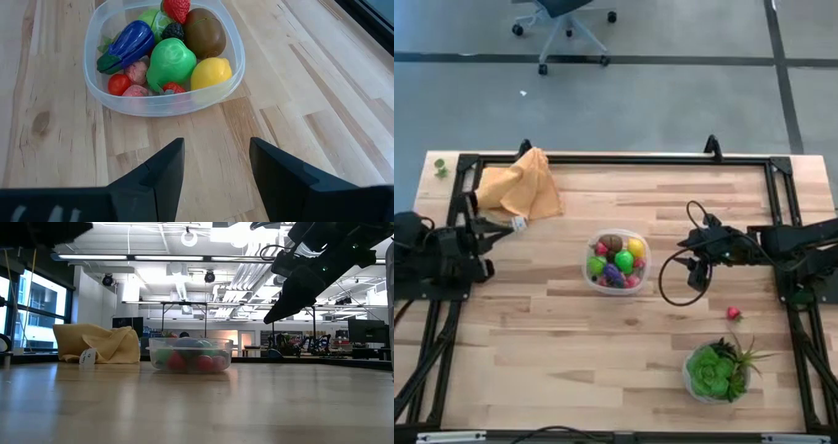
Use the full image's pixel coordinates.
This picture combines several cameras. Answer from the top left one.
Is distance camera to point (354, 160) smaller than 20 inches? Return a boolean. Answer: True
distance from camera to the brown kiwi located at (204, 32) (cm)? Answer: Approx. 22.6 centimetres
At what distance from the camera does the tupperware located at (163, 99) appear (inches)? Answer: Approx. 7.8 inches
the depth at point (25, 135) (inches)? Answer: Approx. 8.2 inches
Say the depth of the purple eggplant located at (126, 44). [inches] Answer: Approx. 8.1 inches
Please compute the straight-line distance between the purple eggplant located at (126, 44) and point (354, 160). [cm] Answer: Approx. 26.9 centimetres
